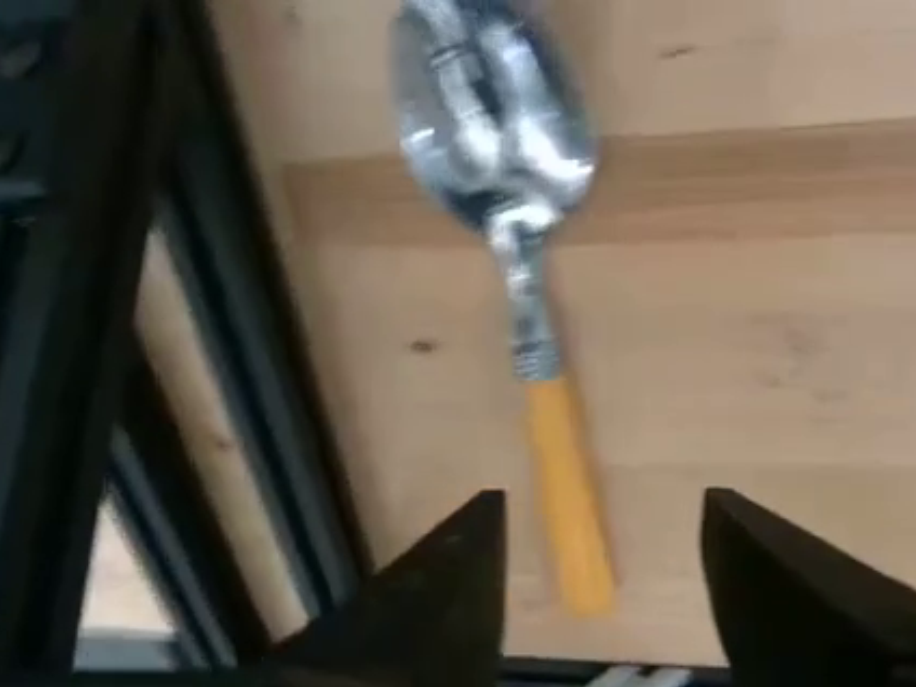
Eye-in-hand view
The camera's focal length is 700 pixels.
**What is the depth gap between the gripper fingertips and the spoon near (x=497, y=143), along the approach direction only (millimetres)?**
approximately 84 millimetres

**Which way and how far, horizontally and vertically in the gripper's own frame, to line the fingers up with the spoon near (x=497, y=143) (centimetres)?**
left by 2.2 centimetres / up by 5.5 centimetres

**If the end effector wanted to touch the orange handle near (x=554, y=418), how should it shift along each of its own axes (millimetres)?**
left by 7 millimetres / down by 26 millimetres / forward by 106 millimetres

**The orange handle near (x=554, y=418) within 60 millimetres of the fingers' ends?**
no

